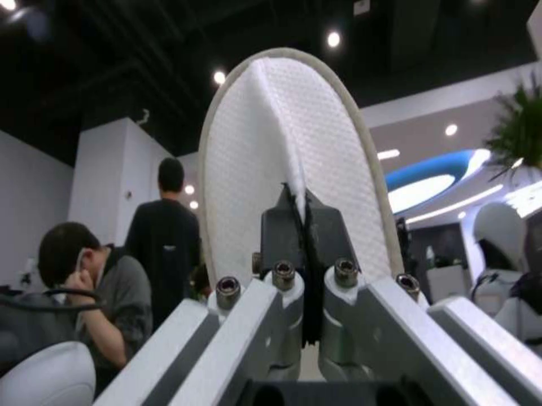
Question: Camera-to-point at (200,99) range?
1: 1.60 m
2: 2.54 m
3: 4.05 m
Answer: 3: 4.05 m

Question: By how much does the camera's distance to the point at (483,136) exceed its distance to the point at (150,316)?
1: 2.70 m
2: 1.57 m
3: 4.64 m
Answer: 1: 2.70 m

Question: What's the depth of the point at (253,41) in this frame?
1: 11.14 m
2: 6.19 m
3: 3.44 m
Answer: 3: 3.44 m

